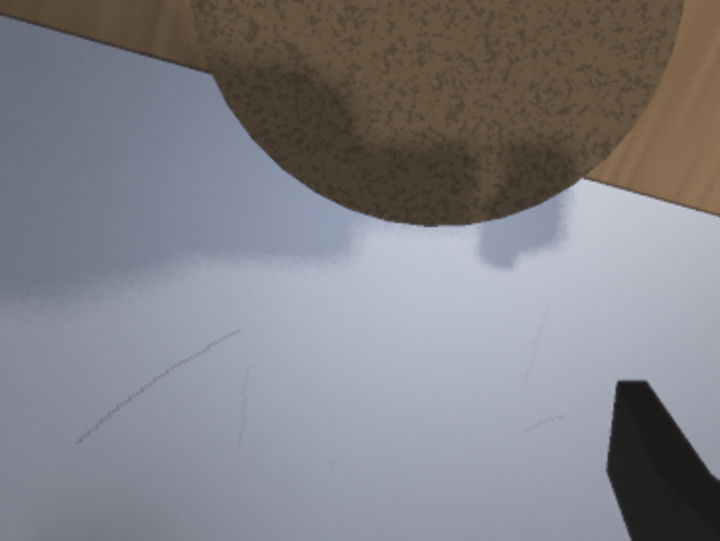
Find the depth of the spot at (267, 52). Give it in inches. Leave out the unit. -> 6.0
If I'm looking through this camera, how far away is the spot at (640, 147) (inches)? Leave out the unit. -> 6.3
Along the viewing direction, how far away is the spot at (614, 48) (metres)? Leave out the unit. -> 0.146
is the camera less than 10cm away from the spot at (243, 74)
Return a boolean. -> false
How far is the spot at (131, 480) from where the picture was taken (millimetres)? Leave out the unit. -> 201
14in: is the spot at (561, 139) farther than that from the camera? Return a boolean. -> false
